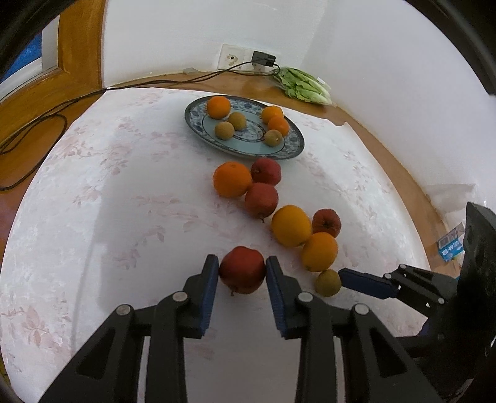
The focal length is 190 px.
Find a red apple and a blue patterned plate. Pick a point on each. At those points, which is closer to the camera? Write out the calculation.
Red apple: pixel (242, 270), depth ≈ 11.2 cm
Blue patterned plate: pixel (194, 119), depth ≈ 23.2 cm
Comparison: 11.2 < 23.2
Answer: red apple
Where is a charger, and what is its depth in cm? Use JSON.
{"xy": [263, 58], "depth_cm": 42.7}
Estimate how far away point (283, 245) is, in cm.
17.0
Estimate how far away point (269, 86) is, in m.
0.470
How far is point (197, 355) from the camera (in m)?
0.100
